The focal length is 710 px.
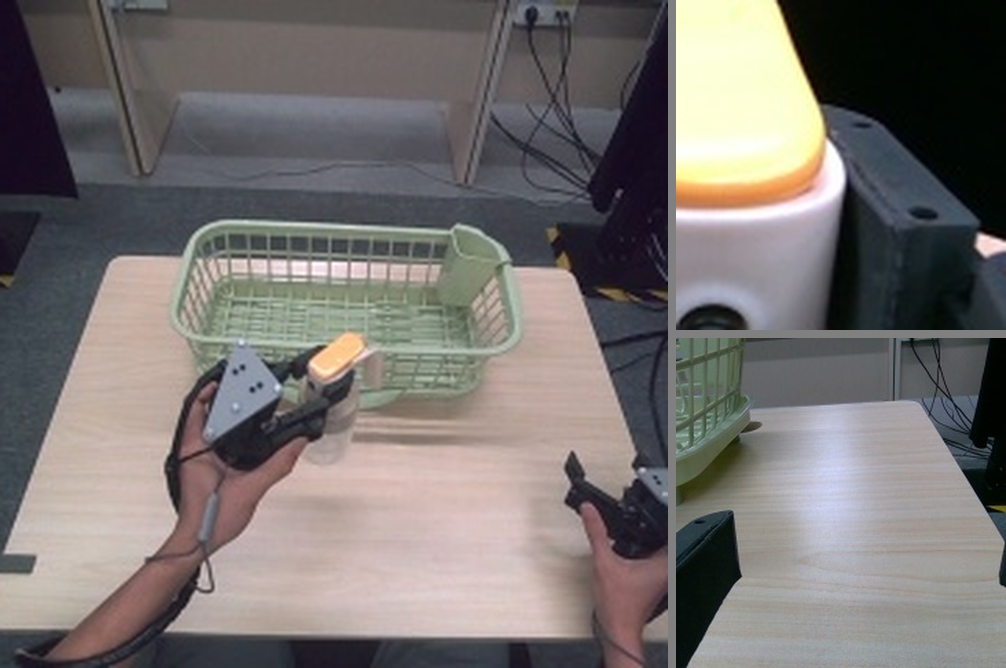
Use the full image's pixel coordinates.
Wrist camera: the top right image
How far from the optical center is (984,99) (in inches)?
48.23

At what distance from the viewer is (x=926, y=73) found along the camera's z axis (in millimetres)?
1247

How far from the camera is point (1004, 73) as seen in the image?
1193 millimetres

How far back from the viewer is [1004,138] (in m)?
1.24

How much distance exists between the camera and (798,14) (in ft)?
4.26

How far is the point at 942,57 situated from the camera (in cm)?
122.0

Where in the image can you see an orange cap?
(706,86)

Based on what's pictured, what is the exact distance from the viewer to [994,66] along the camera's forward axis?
1194 millimetres
